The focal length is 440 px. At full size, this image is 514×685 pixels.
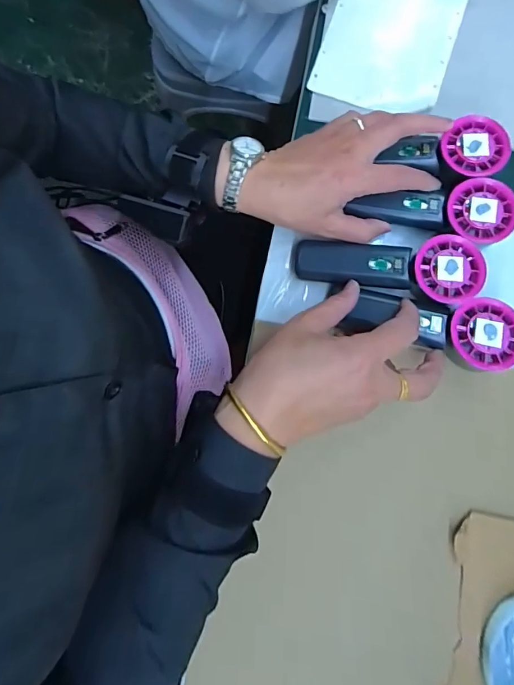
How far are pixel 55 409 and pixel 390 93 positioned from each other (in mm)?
393

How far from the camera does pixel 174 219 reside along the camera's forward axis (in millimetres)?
360

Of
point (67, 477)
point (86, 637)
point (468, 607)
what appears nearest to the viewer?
point (67, 477)

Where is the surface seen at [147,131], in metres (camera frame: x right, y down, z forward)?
(-0.091, -0.177, 0.332)

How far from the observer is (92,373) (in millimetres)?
265

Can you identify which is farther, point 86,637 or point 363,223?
point 363,223

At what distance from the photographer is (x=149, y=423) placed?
0.37 m

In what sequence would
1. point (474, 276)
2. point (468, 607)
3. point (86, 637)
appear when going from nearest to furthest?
1. point (86, 637)
2. point (474, 276)
3. point (468, 607)

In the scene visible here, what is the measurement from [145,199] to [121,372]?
0.532 feet

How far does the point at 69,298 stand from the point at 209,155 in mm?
167

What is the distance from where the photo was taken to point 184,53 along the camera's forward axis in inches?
20.81

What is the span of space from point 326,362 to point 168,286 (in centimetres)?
20.6

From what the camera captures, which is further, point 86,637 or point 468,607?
point 468,607

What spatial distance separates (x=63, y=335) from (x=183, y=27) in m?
0.46

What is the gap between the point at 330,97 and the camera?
0.39 m

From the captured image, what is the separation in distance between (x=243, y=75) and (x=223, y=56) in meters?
0.04

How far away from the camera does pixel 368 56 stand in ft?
1.26

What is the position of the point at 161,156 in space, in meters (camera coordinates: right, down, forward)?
(-0.080, -0.159, 0.340)

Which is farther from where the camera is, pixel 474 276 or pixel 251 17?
pixel 251 17

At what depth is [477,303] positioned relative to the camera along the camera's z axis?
35.9 cm

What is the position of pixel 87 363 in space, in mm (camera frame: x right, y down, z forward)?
(-94, 5, 262)

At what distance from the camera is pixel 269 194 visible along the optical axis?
341 mm

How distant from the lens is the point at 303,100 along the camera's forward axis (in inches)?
15.60
